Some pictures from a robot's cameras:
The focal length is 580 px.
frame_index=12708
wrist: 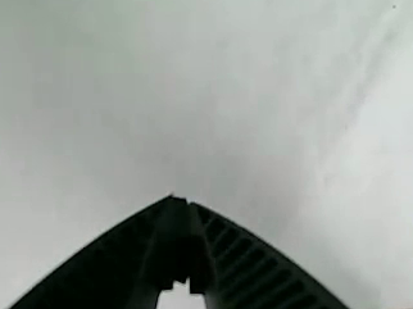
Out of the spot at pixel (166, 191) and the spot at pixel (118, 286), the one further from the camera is the spot at pixel (166, 191).
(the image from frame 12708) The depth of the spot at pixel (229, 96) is 21.6 centimeters.
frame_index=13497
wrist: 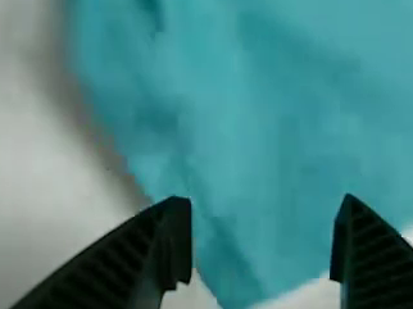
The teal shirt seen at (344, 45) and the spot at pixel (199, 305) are 11.5 centimeters apart.
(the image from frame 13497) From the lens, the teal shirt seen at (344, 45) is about 17.8 centimeters away.
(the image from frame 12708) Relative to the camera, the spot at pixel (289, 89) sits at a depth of 21.4 centimeters.
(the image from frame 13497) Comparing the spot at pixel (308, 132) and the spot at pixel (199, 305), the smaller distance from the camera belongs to the spot at pixel (308, 132).
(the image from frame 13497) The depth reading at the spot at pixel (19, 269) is 21.5 centimeters.
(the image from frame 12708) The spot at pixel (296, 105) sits 21.6 centimeters from the camera.
